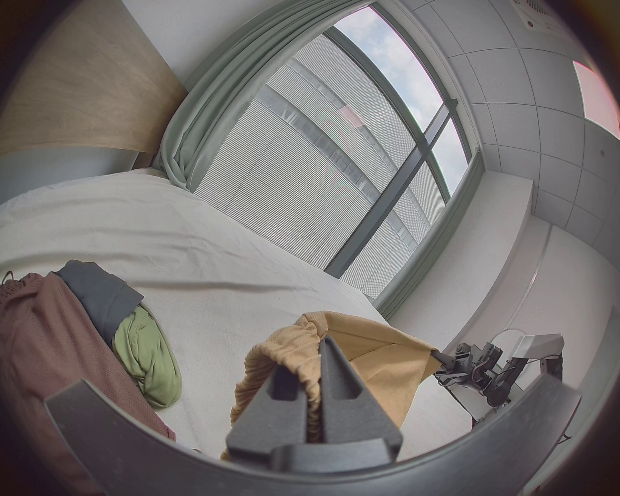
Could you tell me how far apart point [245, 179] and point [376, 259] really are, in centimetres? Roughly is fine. Roughly 137cm.
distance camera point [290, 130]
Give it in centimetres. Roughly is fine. The camera is 97cm from point [290, 130].
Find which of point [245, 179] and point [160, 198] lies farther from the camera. I'd go with point [245, 179].
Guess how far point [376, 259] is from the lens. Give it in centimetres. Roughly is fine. Roughly 161cm from the viewpoint.
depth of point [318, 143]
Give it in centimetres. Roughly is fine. Roughly 107cm.
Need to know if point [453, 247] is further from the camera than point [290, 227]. yes
